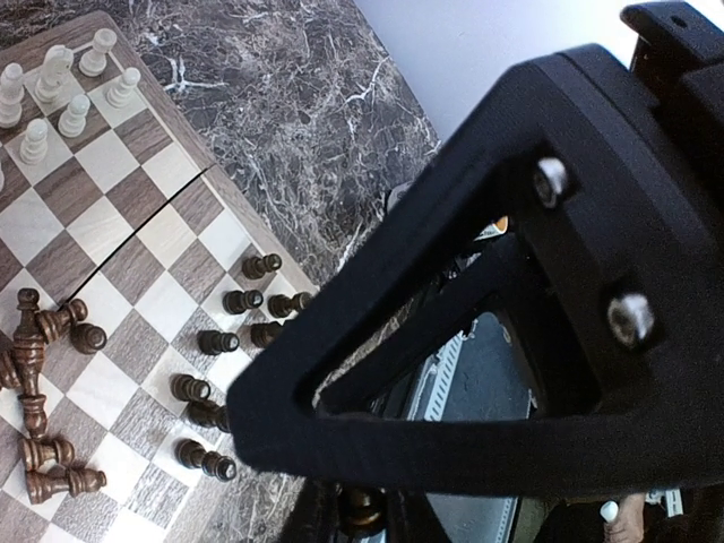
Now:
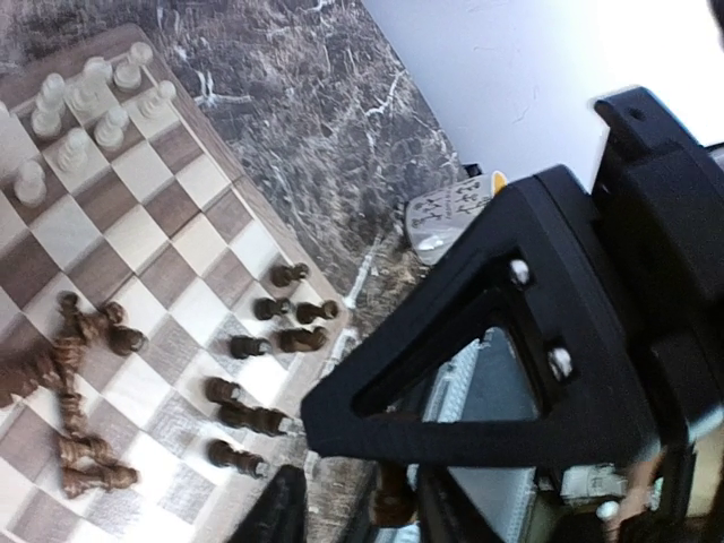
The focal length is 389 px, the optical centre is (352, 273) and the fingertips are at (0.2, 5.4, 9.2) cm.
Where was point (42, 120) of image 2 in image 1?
[3, 111]
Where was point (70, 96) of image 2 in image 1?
[34, 86]
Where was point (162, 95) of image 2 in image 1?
[127, 82]
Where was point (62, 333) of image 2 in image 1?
[24, 332]
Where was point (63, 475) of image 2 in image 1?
[30, 479]
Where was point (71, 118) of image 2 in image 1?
[35, 108]
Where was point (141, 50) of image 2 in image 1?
[106, 36]
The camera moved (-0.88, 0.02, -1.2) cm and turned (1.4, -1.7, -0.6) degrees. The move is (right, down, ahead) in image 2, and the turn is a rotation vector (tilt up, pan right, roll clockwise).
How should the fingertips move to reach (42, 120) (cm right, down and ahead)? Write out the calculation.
Same point in image 1: (3, 111)
Lens distortion: too large to triangulate
Depth by eye ≈ 14.8 cm
Right of the camera ≈ -16.3 cm
Down from the camera ≈ -8.0 cm
From the fingertips = (right, down, depth) - fingertips = (-16.3, -8.0, 14.8) - (0.2, 5.4, 9.2) = (-16.5, -13.4, 5.6) cm
Between the fingers? no
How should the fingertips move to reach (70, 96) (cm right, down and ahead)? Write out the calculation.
Same point in image 1: (34, 86)
Lens distortion: too large to triangulate
Depth by eye ≈ 16.9 cm
Right of the camera ≈ -16.4 cm
Down from the camera ≈ -10.3 cm
From the fingertips = (right, down, depth) - fingertips = (-16.4, -10.3, 16.9) - (0.2, 5.4, 9.2) = (-16.6, -15.7, 7.7) cm
Between the fingers? no
